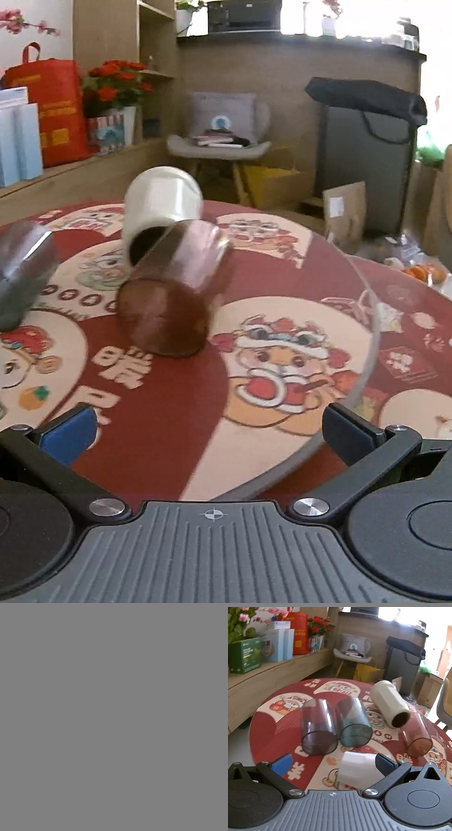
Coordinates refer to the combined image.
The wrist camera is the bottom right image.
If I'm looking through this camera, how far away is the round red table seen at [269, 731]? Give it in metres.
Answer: Maybe 0.251 m.
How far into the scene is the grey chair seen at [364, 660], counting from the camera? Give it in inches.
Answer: That's 53.7 in.
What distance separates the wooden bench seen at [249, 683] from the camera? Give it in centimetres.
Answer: Roughly 54.8 cm from the viewpoint.
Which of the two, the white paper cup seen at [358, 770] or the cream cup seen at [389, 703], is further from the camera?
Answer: The cream cup is the farther one.
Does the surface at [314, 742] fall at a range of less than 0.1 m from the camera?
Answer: nope
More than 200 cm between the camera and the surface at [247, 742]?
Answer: nope
